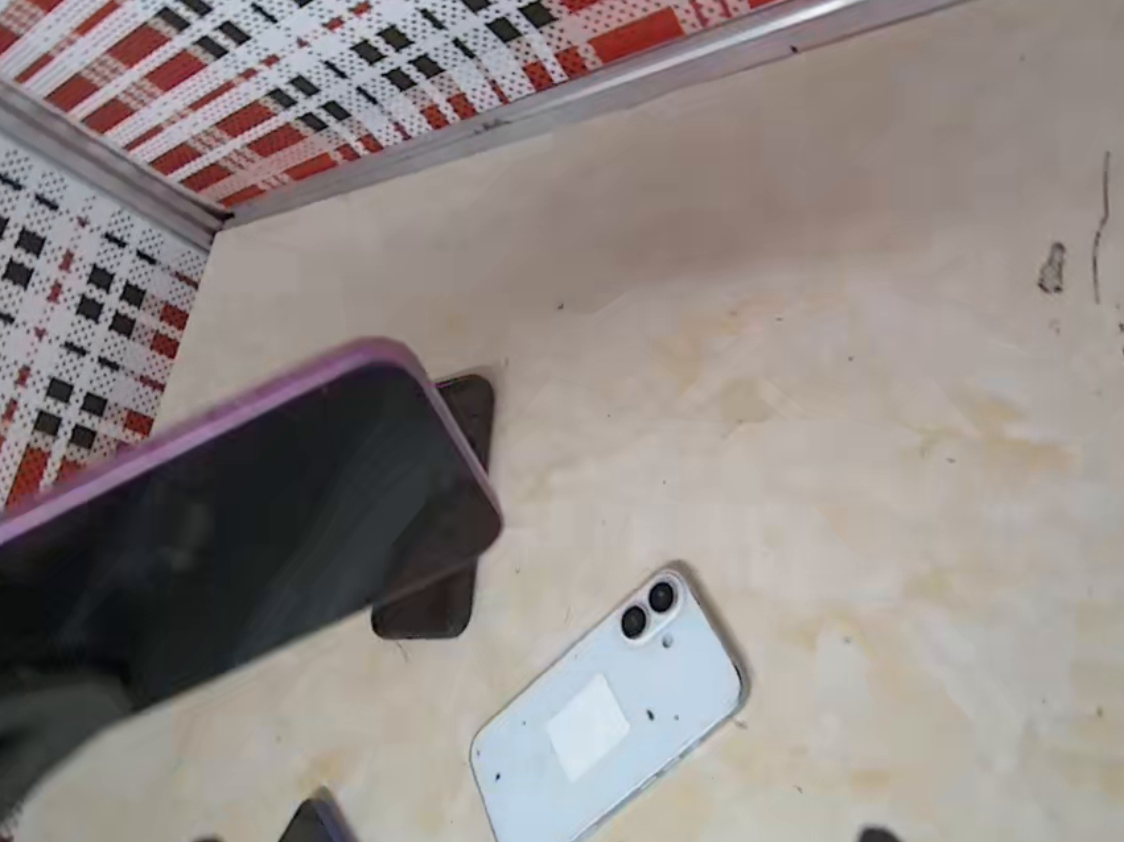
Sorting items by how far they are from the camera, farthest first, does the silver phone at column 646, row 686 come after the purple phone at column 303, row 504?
no
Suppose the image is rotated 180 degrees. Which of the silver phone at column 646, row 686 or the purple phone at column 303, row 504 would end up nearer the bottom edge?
the purple phone
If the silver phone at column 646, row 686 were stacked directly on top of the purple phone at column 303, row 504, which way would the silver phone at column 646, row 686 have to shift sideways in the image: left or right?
left
